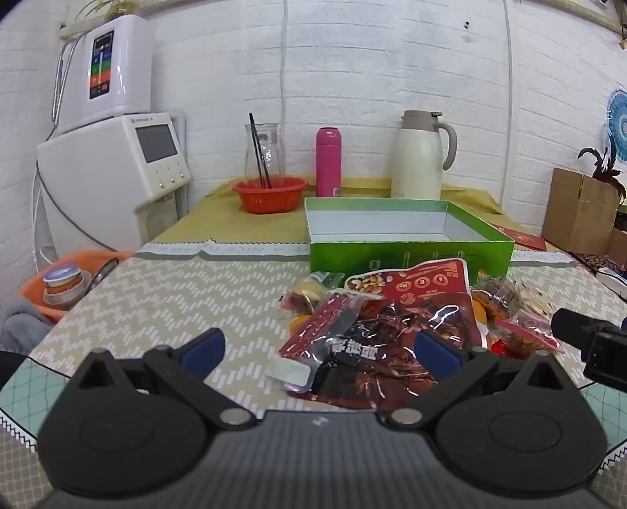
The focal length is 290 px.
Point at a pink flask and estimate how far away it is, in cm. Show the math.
Location: (328, 162)
Endpoints: (315, 162), (341, 162)
Apparent size = 341 − 315 = 26 px
Actual size ≈ 6.3 cm
Distance from the camera = focal length × actual size ÷ apparent size = 290 × 6.3 ÷ 26 = 70.3 cm
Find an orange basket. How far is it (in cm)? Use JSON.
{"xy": [270, 194], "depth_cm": 62.2}
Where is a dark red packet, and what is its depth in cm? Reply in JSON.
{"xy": [384, 352], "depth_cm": 21.2}
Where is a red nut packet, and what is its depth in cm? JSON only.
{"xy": [423, 282], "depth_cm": 26.3}
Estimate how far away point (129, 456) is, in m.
0.038
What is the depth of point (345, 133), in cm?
73.1
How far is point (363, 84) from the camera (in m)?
0.669
